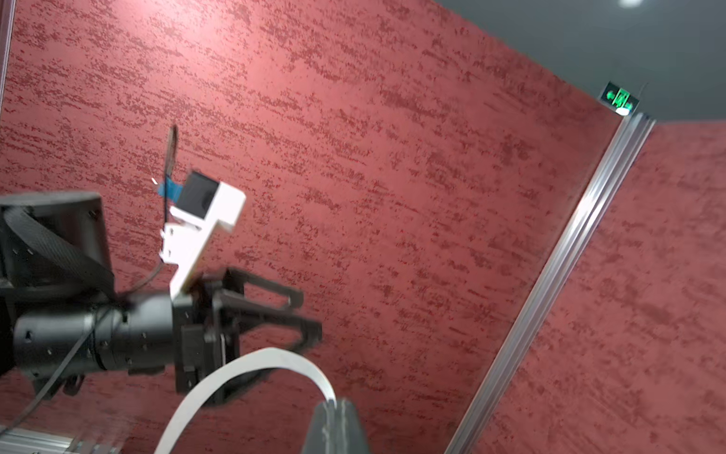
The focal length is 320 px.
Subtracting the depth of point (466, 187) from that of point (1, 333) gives -0.434 m.
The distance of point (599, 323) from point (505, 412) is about 0.266 m.
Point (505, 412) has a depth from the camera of 0.716 m.
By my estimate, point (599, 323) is 0.609 m from the camera.
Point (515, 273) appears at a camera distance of 0.700 m.
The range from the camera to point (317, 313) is 0.612 m.
